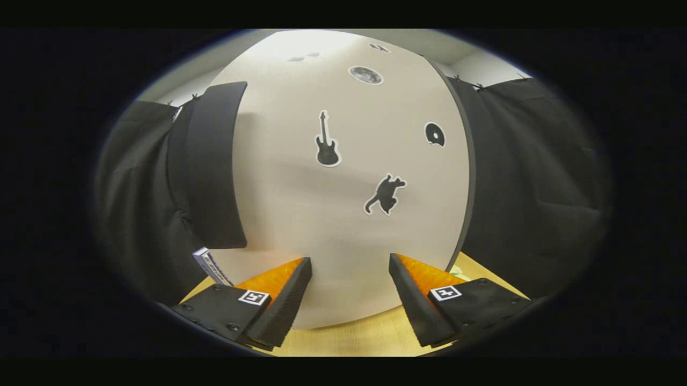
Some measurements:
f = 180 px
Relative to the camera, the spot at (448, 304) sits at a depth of 6.1cm.
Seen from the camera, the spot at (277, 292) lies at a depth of 8.8cm.
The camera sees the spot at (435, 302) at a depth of 6.9cm.
